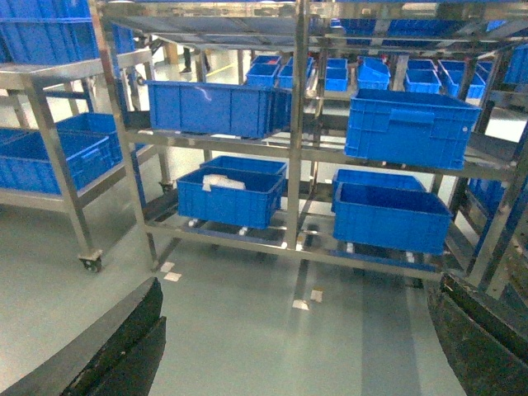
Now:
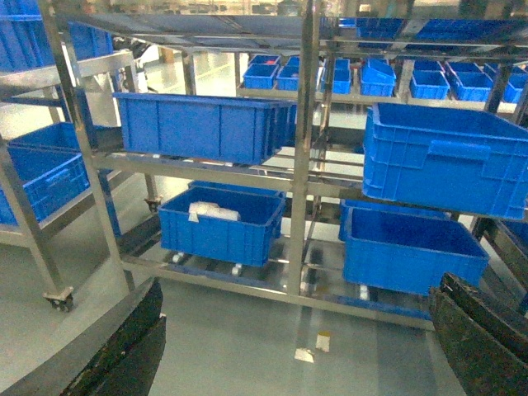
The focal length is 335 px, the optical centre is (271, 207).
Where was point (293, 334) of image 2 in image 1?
[291, 288]
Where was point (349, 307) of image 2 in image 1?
[338, 258]
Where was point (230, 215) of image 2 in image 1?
[237, 185]
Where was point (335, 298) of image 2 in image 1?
[326, 251]
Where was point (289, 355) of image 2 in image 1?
[288, 305]
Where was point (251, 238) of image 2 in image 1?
[255, 203]
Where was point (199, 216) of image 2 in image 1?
[211, 186]
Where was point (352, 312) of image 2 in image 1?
[341, 262]
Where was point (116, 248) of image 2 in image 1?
[142, 214]
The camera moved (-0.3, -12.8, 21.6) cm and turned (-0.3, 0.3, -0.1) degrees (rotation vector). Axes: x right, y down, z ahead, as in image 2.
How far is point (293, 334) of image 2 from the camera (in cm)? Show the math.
Same point in image 1: (291, 288)
Lens distortion: small
Without the rotation = (291, 288) rotated by (0.3, -0.3, 0.1) degrees = (289, 286)
Parallax in y = 286 − 334 = -48 px
Pixels from centre = 286 − 207 = 79 px
Depth = (focal length × move down − pixels from centre × move ahead) / parallax = (335 × (-12.8) − 79 × 21.6) / (-48) = (-4288 − 1706.4) / (-48) = -5994.4 / (-48) = 124.9 cm
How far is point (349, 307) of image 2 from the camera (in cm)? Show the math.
Same point in image 1: (338, 258)
Lens distortion: small
Without the rotation = (338, 258) rotated by (0.3, -0.3, 0.1) degrees = (336, 256)
Parallax in y = 256 − 307 = -51 px
Pixels from centre = 256 − 207 = 49 px
Depth = (focal length × move down − pixels from centre × move ahead) / parallax = (335 × (-12.8) − 49 × 21.6) / (-51) = (-4288 − 1058.4) / (-51) = -5346.4 / (-51) = 104.8 cm
